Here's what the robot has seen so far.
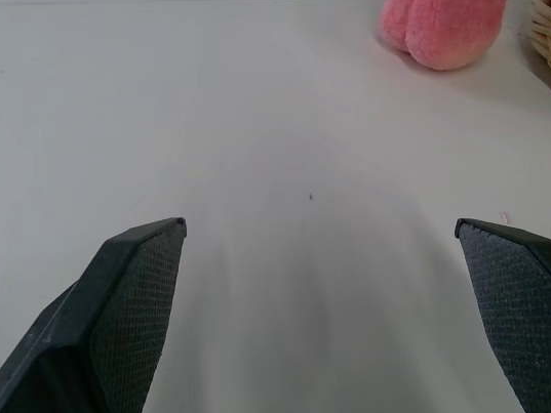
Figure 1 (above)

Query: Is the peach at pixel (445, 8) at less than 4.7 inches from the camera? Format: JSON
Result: {"answer": false}
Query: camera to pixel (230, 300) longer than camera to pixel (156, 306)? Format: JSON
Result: {"answer": true}
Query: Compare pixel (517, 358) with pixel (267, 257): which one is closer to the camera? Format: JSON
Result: {"answer": "pixel (517, 358)"}
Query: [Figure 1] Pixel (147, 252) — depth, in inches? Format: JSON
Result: {"answer_in": 3.1}
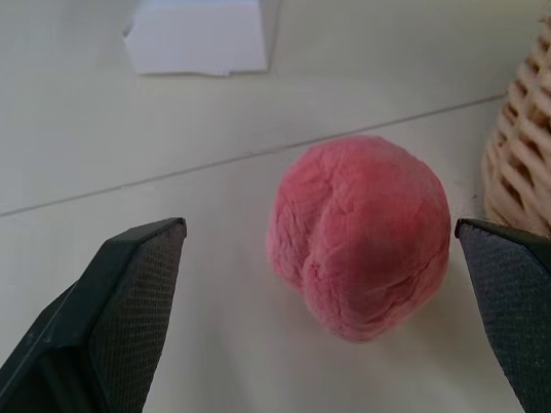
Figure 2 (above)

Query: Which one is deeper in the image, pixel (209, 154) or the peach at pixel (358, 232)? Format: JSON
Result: {"answer": "pixel (209, 154)"}
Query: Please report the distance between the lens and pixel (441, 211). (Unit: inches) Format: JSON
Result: {"answer_in": 4.3}
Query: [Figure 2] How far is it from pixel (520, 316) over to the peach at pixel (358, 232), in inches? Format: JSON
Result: {"answer_in": 1.6}
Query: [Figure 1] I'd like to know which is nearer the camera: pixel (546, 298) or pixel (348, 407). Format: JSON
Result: {"answer": "pixel (546, 298)"}
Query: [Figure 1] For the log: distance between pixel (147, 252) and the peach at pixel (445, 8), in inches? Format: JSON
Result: {"answer_in": 7.8}
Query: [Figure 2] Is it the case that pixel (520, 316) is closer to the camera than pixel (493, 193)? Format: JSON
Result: {"answer": true}
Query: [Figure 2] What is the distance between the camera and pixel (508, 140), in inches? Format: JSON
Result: {"answer_in": 5.5}
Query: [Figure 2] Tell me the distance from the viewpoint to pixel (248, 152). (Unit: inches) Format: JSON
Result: {"answer_in": 7.8}
